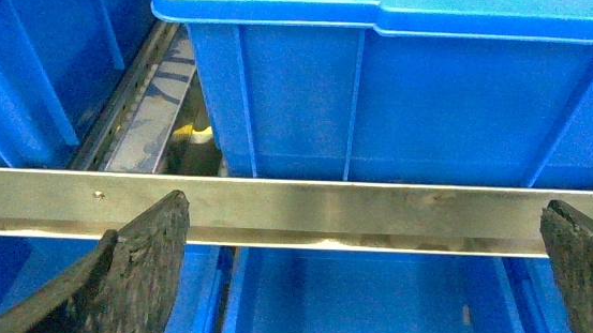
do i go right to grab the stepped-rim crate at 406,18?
yes
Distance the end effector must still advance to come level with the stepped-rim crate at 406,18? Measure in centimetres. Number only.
11.5
